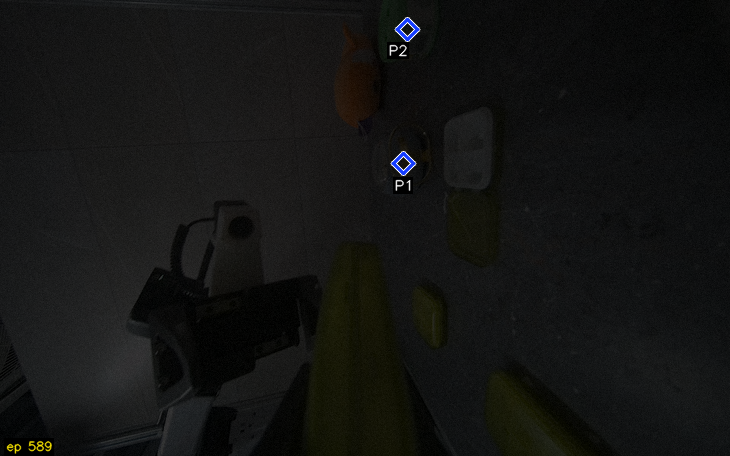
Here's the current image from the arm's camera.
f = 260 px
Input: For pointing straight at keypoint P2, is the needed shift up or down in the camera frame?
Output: Up.
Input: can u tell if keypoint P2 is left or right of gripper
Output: Right.
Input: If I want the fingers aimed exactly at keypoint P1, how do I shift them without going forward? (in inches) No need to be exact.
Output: Right by 3 inches, up by 0 inches.
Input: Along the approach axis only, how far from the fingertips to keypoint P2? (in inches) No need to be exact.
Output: 11 inches.
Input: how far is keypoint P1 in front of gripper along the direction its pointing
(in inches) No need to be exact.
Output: 11 inches.
